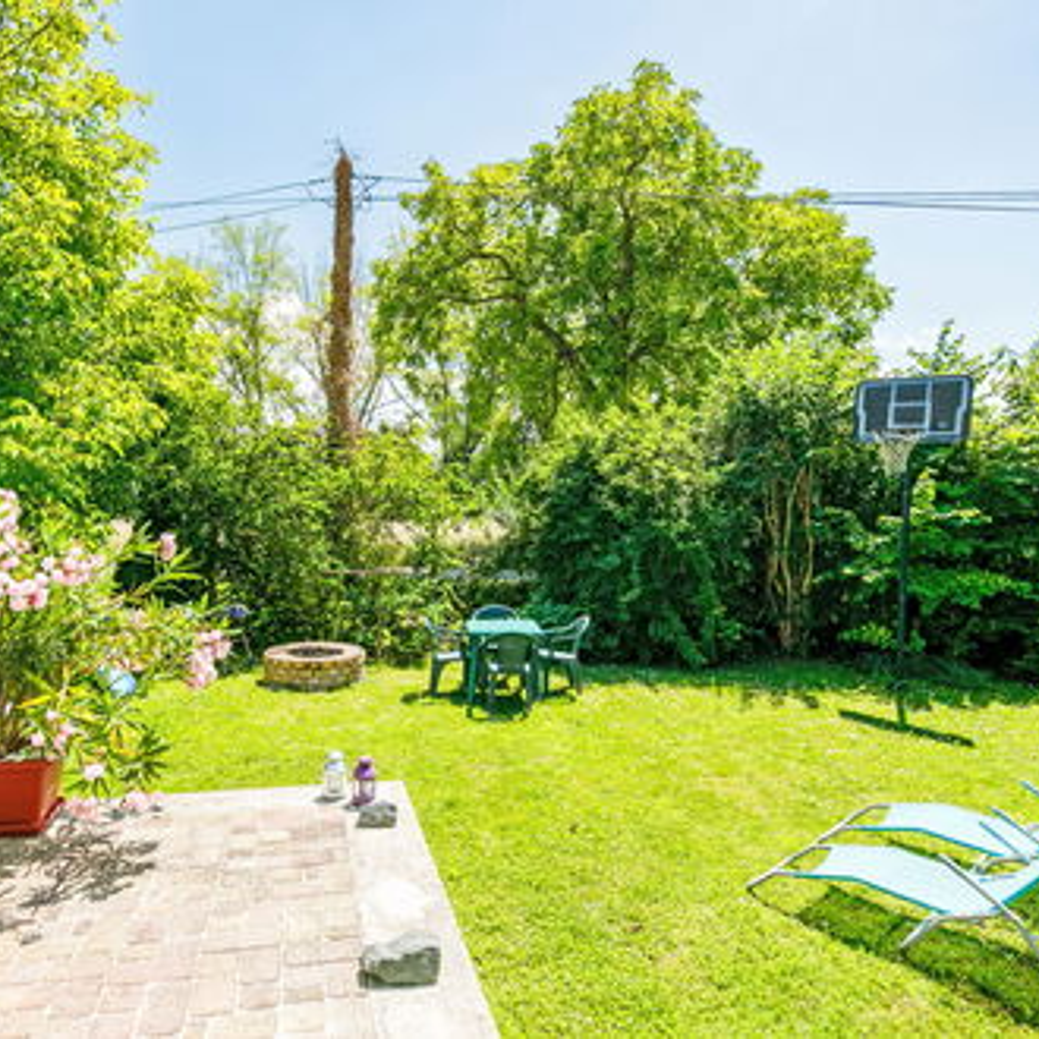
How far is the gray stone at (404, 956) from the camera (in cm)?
302.1
